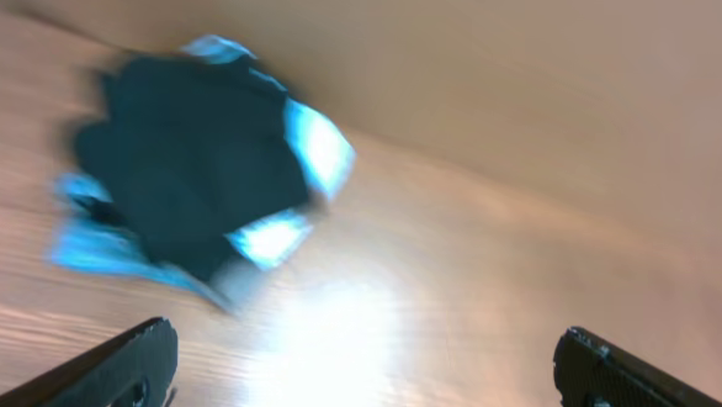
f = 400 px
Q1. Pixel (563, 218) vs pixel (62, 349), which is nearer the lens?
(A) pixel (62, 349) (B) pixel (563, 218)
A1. (A)

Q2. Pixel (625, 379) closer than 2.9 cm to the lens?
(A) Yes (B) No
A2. (B)

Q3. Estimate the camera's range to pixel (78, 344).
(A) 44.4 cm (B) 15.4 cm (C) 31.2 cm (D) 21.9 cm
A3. (A)

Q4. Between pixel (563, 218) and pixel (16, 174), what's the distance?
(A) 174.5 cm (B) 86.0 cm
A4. (B)

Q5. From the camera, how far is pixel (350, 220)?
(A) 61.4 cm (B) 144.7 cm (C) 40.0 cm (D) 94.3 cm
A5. (A)

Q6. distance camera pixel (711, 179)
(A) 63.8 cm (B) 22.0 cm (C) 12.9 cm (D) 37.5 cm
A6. (A)

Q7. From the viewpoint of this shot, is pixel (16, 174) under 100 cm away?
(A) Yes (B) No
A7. (A)

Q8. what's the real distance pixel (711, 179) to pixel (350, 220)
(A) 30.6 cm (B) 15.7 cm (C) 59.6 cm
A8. (C)

